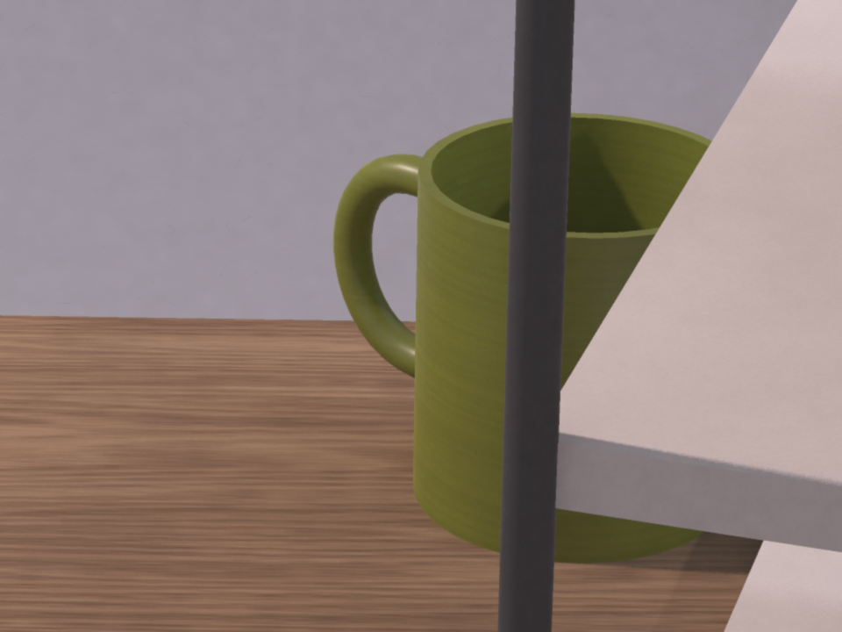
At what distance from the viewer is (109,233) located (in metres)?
3.307

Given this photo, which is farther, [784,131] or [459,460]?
[459,460]

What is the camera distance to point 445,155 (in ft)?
2.623

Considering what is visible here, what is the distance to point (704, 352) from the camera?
55.1 centimetres

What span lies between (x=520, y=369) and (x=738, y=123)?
15.1 centimetres

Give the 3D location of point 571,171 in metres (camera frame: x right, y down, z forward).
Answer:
(0.038, -0.036, 0.824)

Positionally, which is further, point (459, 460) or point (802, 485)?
point (459, 460)

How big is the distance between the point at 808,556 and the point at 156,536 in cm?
15.6

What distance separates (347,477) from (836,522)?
1.060ft

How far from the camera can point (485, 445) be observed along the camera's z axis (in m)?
0.779

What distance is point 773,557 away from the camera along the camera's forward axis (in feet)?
2.509

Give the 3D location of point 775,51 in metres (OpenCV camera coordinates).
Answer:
(0.074, -0.055, 0.684)

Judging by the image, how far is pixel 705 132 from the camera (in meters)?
3.583

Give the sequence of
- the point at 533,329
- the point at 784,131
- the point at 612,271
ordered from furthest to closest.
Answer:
the point at 612,271 → the point at 784,131 → the point at 533,329

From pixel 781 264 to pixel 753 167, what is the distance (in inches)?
1.80

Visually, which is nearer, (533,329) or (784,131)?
(533,329)

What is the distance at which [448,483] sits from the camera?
792mm

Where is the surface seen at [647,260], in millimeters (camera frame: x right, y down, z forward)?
(40, -10, 585)

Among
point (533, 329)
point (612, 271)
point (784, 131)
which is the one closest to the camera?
point (533, 329)

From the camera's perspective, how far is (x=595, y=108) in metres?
3.643

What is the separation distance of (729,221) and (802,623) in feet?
0.535

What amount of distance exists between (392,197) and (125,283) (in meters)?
0.341

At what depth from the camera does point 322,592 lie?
30.30 inches
